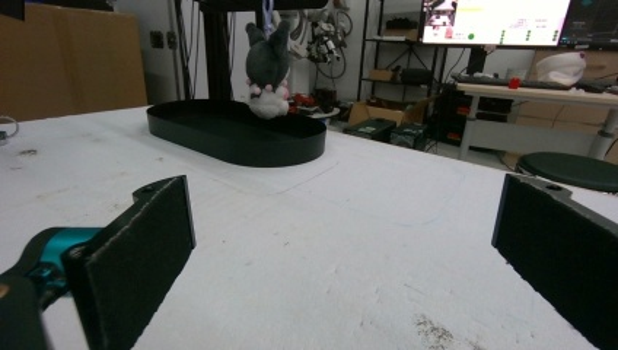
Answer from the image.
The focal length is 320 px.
<question>distance camera the spot at column 362, row 152</question>
<answer>0.42 metres</answer>
<question>How far back from the lens is the spot at column 98, row 73?</question>
<answer>1.50 metres</answer>
<question>Say the depth of the spot at column 137, row 78.</question>
<answer>1.67 metres</answer>
<question>How much distance separates the camera from the spot at column 162, row 95?</question>
<answer>1.98 metres</answer>
<question>Less than 1 metre from the camera: is that where the spot at column 365, row 110 is? (yes/no)</question>
<answer>no</answer>
<question>Determine the distance from the spot at column 40, row 123 to the spot at column 137, row 78.</question>
<answer>1.35 metres</answer>
<question>Which one is deeper in the image, the spot at column 40, row 123 or the spot at column 515, row 318?</question>
<answer>the spot at column 40, row 123</answer>
<question>How far would I have to move to get from the spot at column 362, row 152 to the spot at column 162, row 95 in a straight line?</question>
<answer>1.91 metres</answer>
